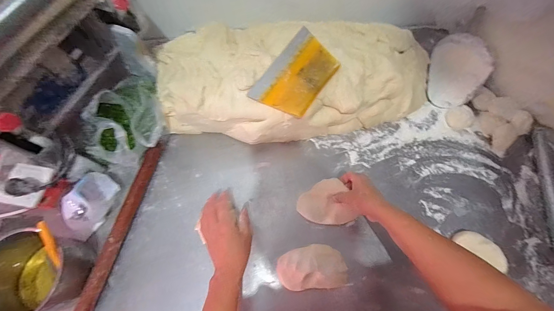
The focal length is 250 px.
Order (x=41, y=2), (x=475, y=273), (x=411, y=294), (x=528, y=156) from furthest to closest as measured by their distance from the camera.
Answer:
(x=528, y=156)
(x=411, y=294)
(x=41, y=2)
(x=475, y=273)

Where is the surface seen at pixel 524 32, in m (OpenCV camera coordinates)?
(0.606, -0.303, 0.608)

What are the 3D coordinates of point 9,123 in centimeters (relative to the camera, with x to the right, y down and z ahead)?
(-38.6, -4.6, 35.9)

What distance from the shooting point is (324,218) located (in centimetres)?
53.4

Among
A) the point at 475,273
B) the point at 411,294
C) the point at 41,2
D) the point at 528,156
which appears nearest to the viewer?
the point at 475,273

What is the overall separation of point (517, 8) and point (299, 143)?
0.629 m

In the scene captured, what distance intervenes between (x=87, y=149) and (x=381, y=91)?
2.241ft

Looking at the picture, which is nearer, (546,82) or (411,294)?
(411,294)

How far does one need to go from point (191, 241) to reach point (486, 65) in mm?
852

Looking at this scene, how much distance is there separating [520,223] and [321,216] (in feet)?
1.433

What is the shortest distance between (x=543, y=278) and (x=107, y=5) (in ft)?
3.251

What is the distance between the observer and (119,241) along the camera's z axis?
521mm

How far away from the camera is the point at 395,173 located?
597mm

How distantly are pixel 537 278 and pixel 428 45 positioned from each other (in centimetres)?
64.8

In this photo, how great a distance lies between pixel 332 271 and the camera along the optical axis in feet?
1.626

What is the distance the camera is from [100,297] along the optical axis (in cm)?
48.5

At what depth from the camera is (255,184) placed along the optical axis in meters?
0.579

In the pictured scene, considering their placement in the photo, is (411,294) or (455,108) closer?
(411,294)

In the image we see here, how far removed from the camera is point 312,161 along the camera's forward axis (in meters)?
0.610

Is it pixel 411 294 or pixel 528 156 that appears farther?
pixel 528 156

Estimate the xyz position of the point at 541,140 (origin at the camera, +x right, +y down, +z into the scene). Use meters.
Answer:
(0.646, -0.036, 0.607)

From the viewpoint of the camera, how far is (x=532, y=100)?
62.9 cm

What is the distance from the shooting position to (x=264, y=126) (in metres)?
0.560
